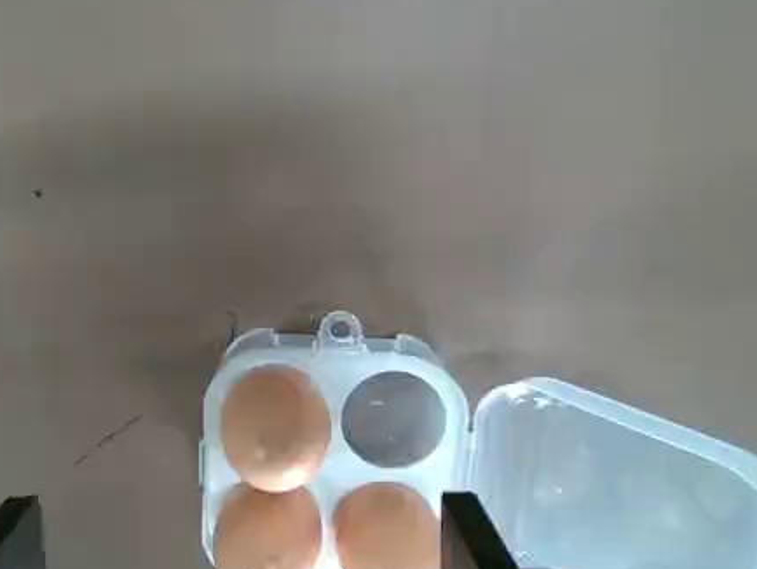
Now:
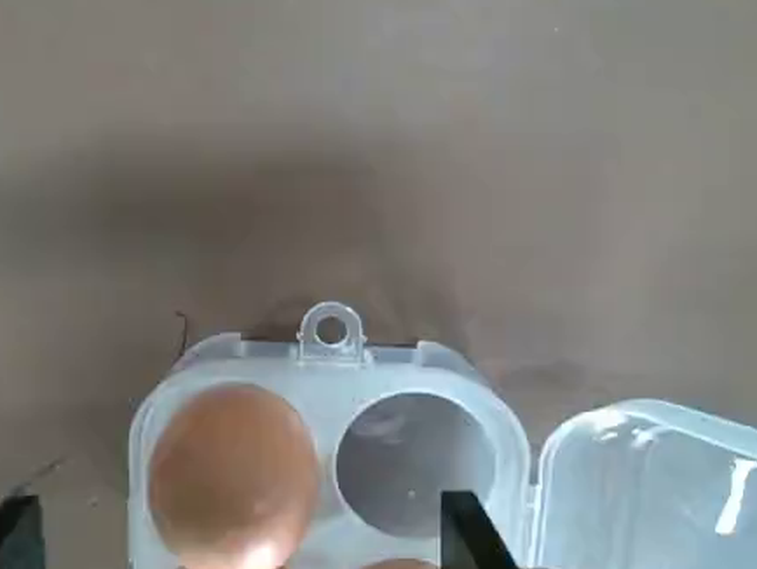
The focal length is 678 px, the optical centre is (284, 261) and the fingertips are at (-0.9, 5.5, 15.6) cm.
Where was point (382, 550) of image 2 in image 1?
[371, 476]
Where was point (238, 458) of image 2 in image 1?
[278, 415]
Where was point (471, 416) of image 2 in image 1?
[431, 386]
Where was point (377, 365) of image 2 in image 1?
[370, 353]
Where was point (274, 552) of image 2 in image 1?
[300, 475]
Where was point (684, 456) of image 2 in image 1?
[568, 416]
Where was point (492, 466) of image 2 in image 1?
[444, 420]
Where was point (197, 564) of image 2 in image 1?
[252, 480]
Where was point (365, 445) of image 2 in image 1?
[360, 405]
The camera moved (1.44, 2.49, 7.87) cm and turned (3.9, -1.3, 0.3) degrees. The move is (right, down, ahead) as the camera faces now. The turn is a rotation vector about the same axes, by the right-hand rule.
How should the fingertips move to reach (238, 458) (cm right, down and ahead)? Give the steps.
In image 1: (278, 415)
Lens distortion: small
With the camera's turn undone = (278, 415) rotated by (-3.9, 1.3, -0.3) degrees = (294, 464)
Disparity in x = 294 − 238 = 56 px
Pixels from centre = 294 − 284 = 10 px
Depth = (focal length × move right − pixels from centre × move ahead) / disparity = (678 × 1.44 − 10 × 7.87) / 56 = (976.32 − 78.7) / 56 = 897.62 / 56 = 16.0 cm
Right of the camera = (x − centre x) × depth / focal length = (238 − 284) × 16.0 / 678 = -1.1 cm
Down from the camera = (y − centre y) × depth / focal length = (458 − 261) × 16.0 / 678 = 4.6 cm
Offset = (right, down, depth) − fingertips = (-1.1, 4.6, 16.0) − (-0.9, 5.5, 15.6) = (-0.2, -0.9, 0.4) cm
Would closing now pinch that exact spot? maybe
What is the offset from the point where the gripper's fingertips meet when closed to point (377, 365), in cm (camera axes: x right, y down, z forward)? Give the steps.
In image 1: (370, 353)
Lens distortion: small
With the camera's turn undone = (370, 353) rotated by (-3.9, 1.3, -0.3) degrees = (387, 400)
Disparity in y = 400 − 365 = 35 px
Pixels from centre = 400 − 261 = 139 px
Depth = (focal length × move down − pixels from centre × move ahead) / disparity = (678 × 2.49 − 139 × 7.87) / 35 = (1688.22 − 1093.93) / 35 = 594.29 / 35 = 17.0 cm
Right of the camera = (x − centre x) × depth / focal length = (377 − 284) × 17.0 / 678 = 2.3 cm
Down from the camera = (y − centre y) × depth / focal length = (365 − 261) × 17.0 / 678 = 2.6 cm
Offset = (right, down, depth) − fingertips = (2.3, 2.6, 17.0) − (-0.9, 5.5, 15.6) = (3.2, -2.9, 1.4) cm
Would closing now pinch that exact spot? no
